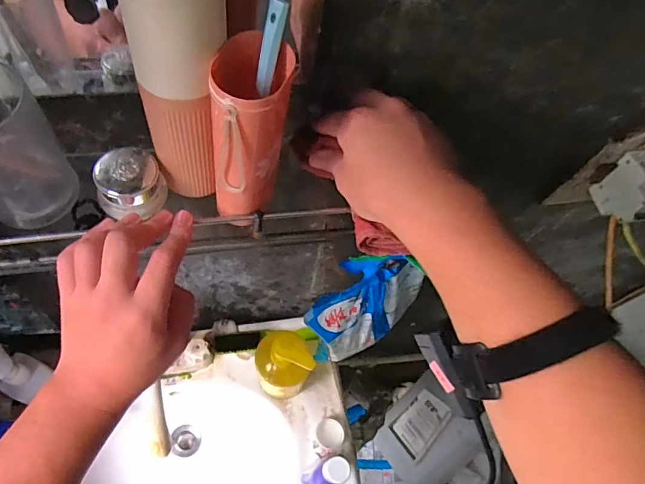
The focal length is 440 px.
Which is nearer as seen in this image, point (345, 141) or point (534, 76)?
point (345, 141)

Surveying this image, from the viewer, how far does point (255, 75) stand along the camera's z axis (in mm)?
305

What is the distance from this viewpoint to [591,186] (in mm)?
635

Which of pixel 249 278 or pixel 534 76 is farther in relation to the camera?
pixel 249 278

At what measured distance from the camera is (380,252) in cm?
39.3

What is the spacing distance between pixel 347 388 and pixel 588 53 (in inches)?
36.23

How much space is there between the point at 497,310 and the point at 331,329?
319 millimetres

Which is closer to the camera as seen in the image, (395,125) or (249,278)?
(395,125)

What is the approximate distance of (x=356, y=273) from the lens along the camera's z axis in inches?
20.70

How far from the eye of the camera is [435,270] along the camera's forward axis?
295 millimetres

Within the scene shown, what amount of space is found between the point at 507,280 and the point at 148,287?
0.24 metres

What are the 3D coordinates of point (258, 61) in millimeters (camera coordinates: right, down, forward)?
(-45, -121, 301)

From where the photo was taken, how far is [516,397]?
10.25 inches

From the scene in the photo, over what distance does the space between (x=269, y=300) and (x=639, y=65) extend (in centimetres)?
59.9

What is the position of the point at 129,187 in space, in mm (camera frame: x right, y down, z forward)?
(-159, -45, 349)

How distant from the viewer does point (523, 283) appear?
0.27m

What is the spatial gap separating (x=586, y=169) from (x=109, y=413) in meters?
0.61

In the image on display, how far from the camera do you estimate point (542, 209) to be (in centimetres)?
74.5

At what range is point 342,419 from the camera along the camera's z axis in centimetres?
75.8

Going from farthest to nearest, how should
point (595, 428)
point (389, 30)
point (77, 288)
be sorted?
point (389, 30) > point (77, 288) > point (595, 428)

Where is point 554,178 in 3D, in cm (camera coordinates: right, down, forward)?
(29.6, -8.0, 61.2)

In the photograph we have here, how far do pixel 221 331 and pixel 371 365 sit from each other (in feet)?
1.74

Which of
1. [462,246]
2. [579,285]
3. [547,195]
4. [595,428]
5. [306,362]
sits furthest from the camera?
[579,285]
